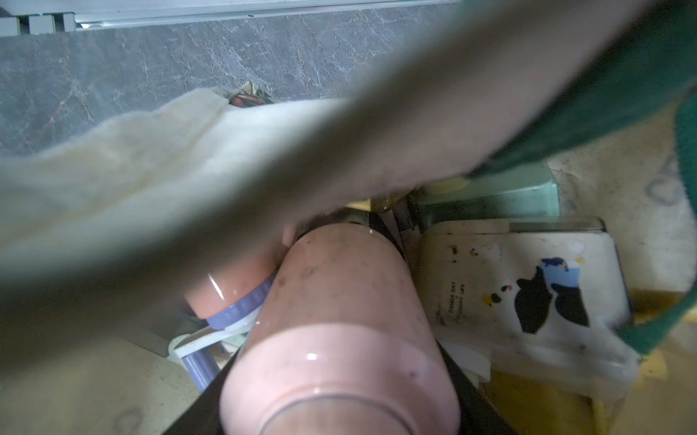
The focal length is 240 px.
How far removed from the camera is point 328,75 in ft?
0.971

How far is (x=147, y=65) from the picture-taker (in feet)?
0.834

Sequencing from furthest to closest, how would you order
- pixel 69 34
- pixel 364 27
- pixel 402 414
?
1. pixel 364 27
2. pixel 69 34
3. pixel 402 414

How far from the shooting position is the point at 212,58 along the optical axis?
0.886 feet

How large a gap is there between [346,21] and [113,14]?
0.934 feet

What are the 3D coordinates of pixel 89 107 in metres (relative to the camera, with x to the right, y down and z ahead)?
(-0.234, -0.090, 0.225)

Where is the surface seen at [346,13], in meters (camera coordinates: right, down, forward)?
(0.004, -0.252, 0.331)

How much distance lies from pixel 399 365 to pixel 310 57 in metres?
0.325

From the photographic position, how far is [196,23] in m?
0.283

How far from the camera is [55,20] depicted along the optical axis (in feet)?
0.825

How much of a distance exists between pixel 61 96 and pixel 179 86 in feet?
0.313

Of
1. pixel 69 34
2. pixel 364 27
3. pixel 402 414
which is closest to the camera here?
pixel 402 414

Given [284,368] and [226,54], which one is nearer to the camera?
[284,368]

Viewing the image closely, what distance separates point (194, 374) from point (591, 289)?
7.23 inches

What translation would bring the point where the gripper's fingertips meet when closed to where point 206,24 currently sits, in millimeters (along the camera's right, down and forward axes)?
(-160, -255, 189)

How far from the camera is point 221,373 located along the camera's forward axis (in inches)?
2.54

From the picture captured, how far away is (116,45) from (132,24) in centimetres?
3.9

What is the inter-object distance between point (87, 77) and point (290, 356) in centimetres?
32.9

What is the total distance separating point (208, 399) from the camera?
0.202 ft

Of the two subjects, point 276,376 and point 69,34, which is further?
point 69,34

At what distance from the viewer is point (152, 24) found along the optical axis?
0.274 meters

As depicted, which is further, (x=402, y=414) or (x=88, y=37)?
(x=88, y=37)

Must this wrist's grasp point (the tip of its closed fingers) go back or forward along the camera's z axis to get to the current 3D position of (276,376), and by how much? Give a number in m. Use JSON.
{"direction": "back", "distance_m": 0.038}

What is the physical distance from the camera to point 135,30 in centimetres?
26.2

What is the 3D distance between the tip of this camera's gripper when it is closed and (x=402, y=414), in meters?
0.048

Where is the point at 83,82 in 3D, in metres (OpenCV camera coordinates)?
(-0.246, -0.115, 0.230)
